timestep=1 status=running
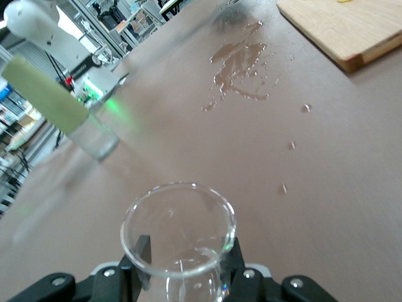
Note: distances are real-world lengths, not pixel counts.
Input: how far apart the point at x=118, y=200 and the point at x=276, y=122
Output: Close to 255 millimeters.
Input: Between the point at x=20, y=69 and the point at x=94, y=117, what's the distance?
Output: I'd say 149 millimeters.
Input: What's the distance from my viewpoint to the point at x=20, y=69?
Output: The point at x=20, y=69 sits about 476 millimeters away.
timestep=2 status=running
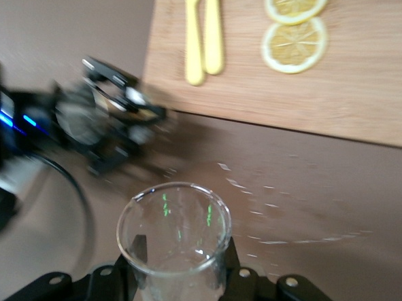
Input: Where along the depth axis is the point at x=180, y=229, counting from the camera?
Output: Looks like 190 millimeters.
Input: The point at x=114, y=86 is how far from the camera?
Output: It's roughly 273 millimeters from the lens.
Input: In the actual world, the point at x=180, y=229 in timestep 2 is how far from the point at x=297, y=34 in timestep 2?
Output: approx 211 millimeters
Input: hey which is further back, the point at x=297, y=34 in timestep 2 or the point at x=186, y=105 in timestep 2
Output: I think the point at x=186, y=105 in timestep 2.
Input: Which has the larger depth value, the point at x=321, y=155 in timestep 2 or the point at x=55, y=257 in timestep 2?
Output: The point at x=55, y=257 in timestep 2 sits farther back.
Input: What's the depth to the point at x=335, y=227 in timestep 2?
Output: It's 259 millimeters away.
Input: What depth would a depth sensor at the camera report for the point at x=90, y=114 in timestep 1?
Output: The depth is 552 millimeters.
